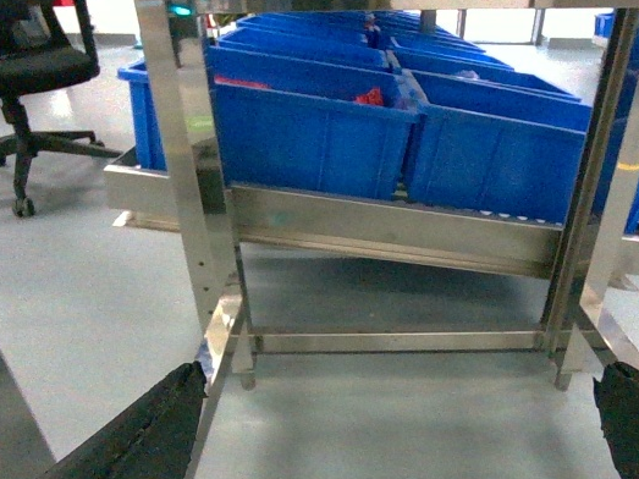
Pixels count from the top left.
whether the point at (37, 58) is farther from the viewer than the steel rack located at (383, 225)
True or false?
true
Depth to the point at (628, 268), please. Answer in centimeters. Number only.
85.2
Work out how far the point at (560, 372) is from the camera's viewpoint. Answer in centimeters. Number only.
83.0
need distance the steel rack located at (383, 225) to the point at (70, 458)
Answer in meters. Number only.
0.791
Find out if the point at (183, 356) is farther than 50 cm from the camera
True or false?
true
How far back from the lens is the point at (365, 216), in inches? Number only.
33.1
